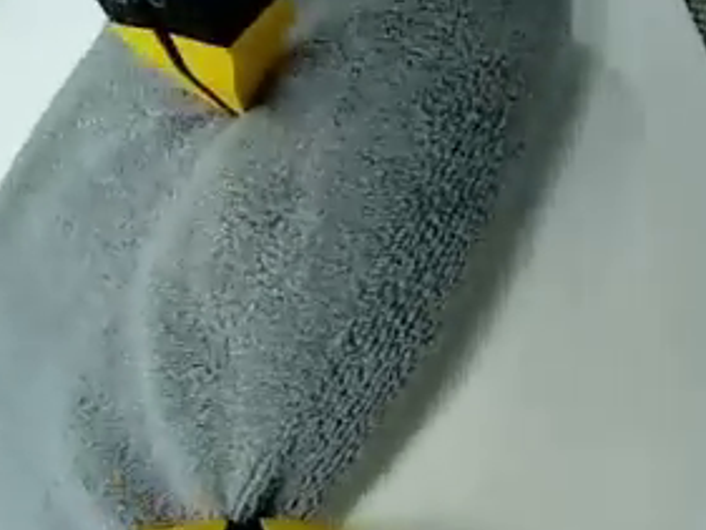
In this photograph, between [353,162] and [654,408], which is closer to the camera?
[654,408]

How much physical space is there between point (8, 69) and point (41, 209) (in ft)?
0.56

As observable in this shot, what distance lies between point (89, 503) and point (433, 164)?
13.4 cm

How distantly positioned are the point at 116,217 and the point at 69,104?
0.236ft

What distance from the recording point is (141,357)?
137 millimetres

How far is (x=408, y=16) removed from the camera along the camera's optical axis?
0.428 feet

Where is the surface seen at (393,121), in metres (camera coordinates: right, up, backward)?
(0.010, 0.035, -0.127)

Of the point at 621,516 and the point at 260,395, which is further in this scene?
the point at 260,395

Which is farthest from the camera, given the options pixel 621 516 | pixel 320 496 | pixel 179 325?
pixel 179 325

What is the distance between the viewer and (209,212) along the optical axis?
5.57 inches

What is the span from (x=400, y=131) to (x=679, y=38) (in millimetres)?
87

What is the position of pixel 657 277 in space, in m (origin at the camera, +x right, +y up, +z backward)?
(0.069, -0.002, -0.105)

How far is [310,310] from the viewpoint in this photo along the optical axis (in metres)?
0.12

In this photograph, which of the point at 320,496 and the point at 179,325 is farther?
the point at 179,325

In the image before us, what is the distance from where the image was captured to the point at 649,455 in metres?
0.09

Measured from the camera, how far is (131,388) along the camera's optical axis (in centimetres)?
13.6

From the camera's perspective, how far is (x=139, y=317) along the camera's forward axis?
14.2 cm

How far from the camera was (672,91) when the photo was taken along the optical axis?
0.12 m

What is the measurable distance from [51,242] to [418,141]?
0.13 meters

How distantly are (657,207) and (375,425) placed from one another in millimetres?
83

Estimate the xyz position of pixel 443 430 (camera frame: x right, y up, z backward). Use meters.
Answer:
(0.021, -0.036, -0.114)

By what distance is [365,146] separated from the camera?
0.418ft

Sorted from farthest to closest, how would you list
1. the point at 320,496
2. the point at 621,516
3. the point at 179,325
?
the point at 179,325, the point at 320,496, the point at 621,516
